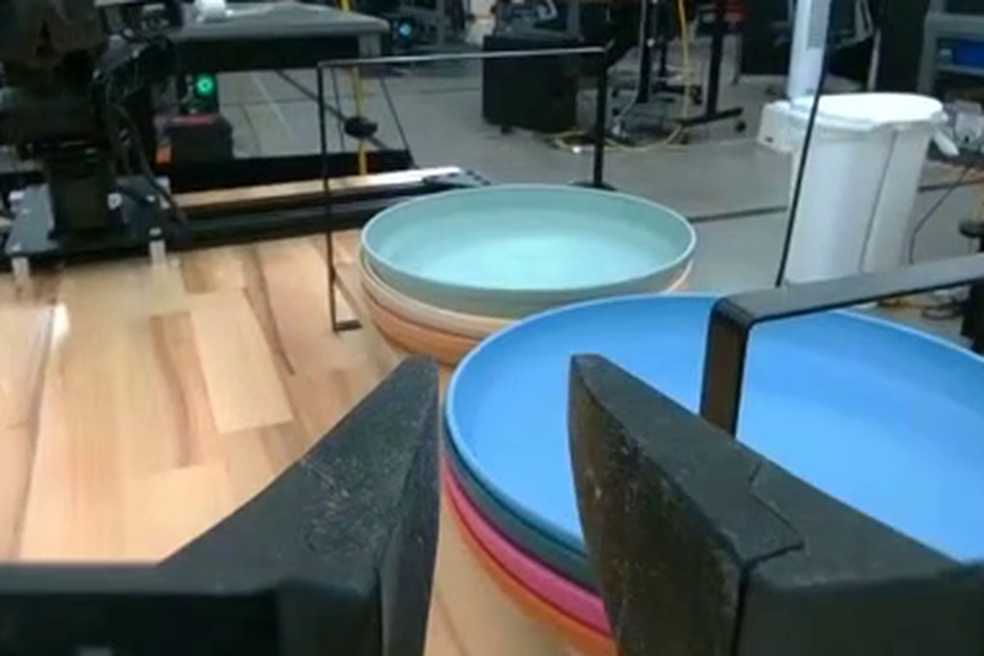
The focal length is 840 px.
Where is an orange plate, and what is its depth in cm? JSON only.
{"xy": [510, 587], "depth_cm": 23.5}
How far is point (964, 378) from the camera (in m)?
0.293
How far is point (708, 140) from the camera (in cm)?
391.3
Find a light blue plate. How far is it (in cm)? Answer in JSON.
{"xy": [504, 251], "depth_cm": 51.9}
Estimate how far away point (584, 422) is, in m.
0.097
